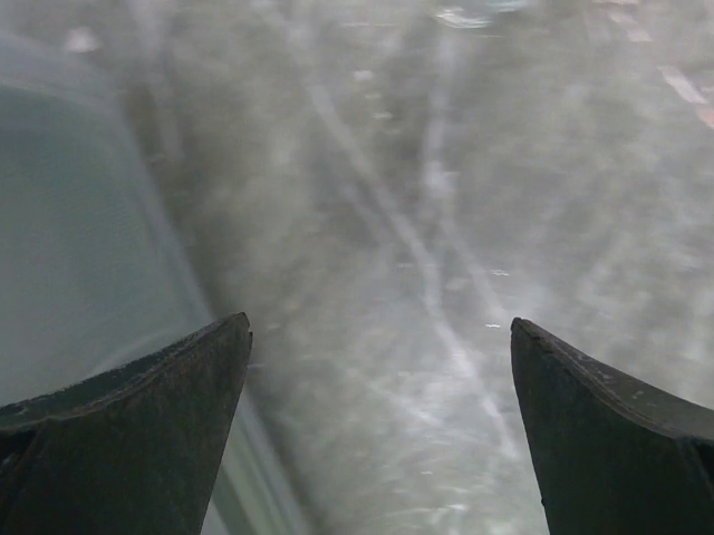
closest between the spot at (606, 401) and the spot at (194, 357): the spot at (606, 401)
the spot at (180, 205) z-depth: 255mm
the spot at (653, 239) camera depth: 235mm
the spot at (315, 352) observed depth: 268mm
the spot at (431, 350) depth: 261mm
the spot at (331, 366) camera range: 269mm
